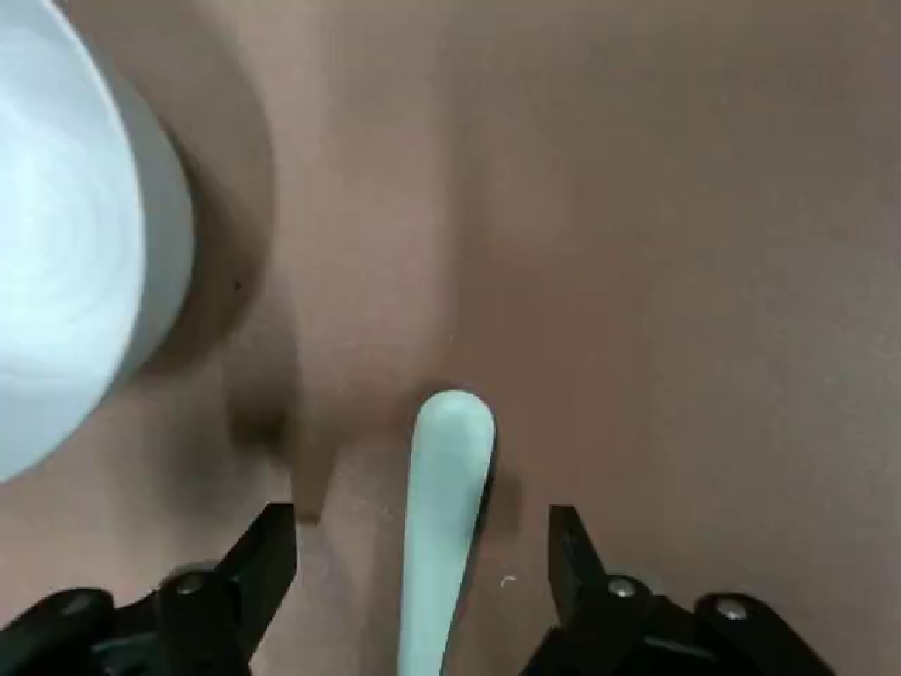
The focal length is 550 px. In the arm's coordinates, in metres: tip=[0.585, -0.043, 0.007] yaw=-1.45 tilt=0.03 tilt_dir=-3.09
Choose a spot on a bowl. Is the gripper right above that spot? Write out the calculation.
Bowl: at (95, 200)
Going straight down, the gripper lands at: (424, 518)
Offset right in the image ≈ -0.089 m
Offset up in the image ≈ 0.091 m
Image right, in the arm's axes = (cos(yaw), sin(yaw)) = (cos(-1.45), sin(-1.45)) = (0.121, -0.993)
Image up, in the arm's axes = (-sin(yaw), cos(yaw)) = (0.993, 0.121)
Move = offset right * image right + offset up * image up = -0.089 * (0.121, -0.993) + 0.091 * (0.993, 0.121) = (0.080, 0.099) m
Goal = tip + move = (0.585, -0.043) + (0.080, 0.099) = (0.665, 0.056) m
Length of the move = sqrt(0.080^2 + 0.099^2) = 0.127 m
Lined up (within 0.02 m)? 0.127 >= 0.02, so no
